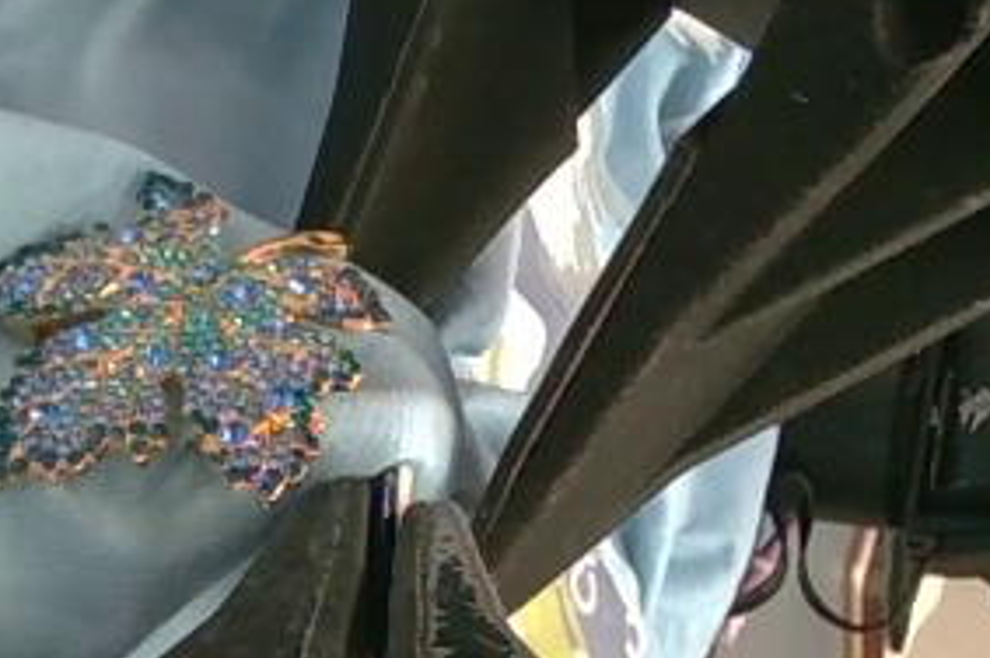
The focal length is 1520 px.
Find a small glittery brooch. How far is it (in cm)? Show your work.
Pixel: (180, 334)
Endpoints: (9, 326), (348, 347)
Span in the image = √((348 - 9)² + (347 - 326)²) = 340 px
Physical span ≈ 3.4 cm
Distance from the camera = focal length × physical span / span in the image = 1520 × 3.4 / 340 = 15.2 cm
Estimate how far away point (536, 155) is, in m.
0.181
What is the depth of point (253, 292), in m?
0.150
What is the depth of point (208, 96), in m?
0.223
